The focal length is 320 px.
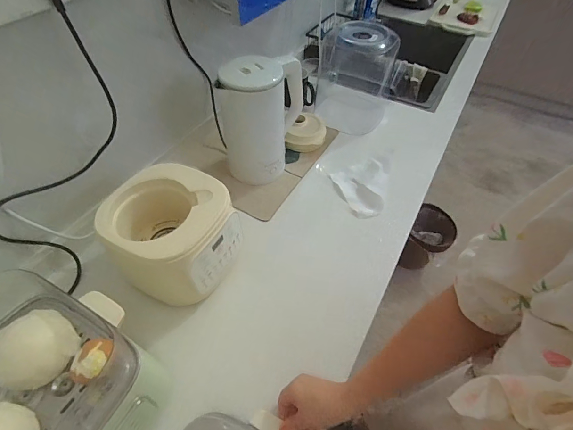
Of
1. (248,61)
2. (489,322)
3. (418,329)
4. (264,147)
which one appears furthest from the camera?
(264,147)

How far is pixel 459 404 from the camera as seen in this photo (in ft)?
0.867

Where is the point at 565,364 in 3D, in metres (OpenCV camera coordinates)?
(0.203, 0.108, 0.234)

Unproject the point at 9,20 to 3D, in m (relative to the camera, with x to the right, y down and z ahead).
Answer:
(-0.356, -0.250, 0.414)

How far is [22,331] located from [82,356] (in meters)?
0.076

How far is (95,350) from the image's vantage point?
0.396 m

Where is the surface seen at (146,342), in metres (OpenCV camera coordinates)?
(-0.243, 0.220, 0.559)

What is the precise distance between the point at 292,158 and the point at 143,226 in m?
0.404

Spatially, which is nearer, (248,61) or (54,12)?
(54,12)

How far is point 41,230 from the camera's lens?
1.911 feet

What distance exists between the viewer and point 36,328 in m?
0.398

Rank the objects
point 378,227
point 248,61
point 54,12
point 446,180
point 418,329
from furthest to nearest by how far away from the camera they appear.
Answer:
point 446,180, point 378,227, point 248,61, point 54,12, point 418,329

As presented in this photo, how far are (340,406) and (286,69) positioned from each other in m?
0.622

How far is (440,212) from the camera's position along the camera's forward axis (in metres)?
1.478

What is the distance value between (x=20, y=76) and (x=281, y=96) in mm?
490

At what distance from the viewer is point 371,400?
40.3 cm

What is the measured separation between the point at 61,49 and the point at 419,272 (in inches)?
55.38

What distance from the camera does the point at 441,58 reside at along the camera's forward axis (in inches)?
56.76

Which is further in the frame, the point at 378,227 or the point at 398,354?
the point at 378,227

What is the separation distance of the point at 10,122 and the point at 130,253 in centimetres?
26.6

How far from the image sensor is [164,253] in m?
0.485

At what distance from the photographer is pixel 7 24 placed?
41.4 centimetres

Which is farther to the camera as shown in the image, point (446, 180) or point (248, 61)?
point (446, 180)
